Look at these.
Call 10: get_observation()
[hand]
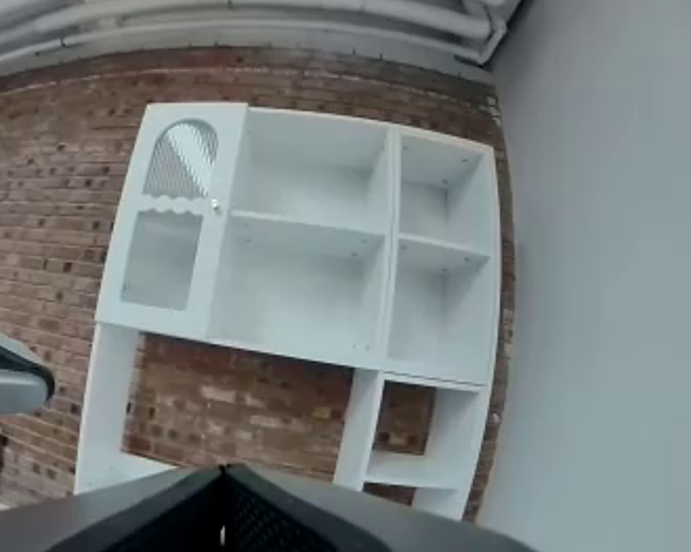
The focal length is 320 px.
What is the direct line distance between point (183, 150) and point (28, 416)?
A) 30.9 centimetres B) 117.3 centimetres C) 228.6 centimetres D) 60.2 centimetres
B) 117.3 centimetres
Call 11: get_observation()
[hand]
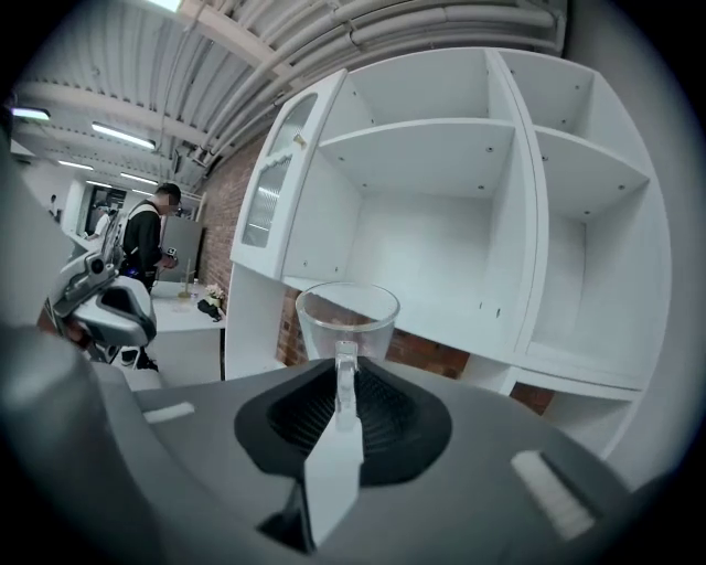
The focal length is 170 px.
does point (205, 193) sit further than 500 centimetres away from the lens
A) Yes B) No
B) No
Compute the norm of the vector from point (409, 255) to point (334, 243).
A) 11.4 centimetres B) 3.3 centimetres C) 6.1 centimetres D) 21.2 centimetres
D) 21.2 centimetres
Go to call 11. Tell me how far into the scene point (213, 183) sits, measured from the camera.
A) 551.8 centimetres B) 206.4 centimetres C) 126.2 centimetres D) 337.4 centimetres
B) 206.4 centimetres
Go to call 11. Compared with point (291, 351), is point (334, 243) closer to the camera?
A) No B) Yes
B) Yes
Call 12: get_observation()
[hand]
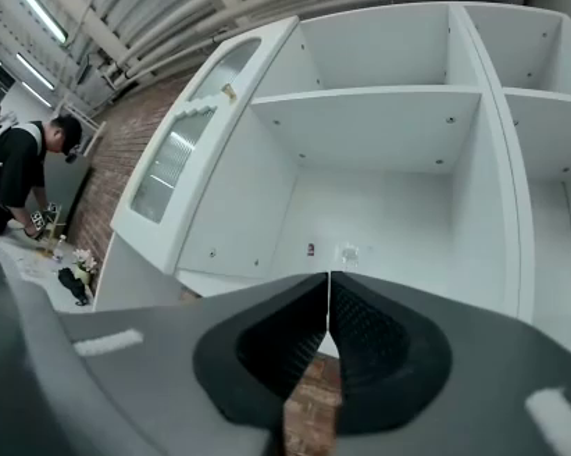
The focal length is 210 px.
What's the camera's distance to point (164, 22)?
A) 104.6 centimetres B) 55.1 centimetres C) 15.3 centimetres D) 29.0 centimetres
A) 104.6 centimetres
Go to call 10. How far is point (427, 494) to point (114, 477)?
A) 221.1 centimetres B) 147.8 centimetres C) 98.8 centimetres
C) 98.8 centimetres
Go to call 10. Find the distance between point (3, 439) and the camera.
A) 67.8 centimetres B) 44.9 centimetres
A) 67.8 centimetres
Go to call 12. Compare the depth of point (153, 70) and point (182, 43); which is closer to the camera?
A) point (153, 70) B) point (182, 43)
B) point (182, 43)
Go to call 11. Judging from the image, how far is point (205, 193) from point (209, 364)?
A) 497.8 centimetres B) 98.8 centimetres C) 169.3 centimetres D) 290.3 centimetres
D) 290.3 centimetres
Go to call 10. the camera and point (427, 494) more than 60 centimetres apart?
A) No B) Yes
B) Yes
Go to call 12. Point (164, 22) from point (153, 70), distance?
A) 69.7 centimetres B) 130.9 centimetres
A) 69.7 centimetres
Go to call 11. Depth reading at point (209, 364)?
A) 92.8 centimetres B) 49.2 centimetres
A) 92.8 centimetres
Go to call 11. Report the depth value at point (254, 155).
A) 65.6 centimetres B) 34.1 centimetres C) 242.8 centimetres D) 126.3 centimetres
D) 126.3 centimetres
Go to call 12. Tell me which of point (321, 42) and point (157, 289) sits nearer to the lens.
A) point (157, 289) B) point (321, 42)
B) point (321, 42)
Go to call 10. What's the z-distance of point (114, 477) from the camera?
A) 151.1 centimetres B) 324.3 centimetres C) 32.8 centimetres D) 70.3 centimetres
D) 70.3 centimetres
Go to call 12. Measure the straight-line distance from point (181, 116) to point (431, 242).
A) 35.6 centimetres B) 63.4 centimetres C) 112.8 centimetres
B) 63.4 centimetres
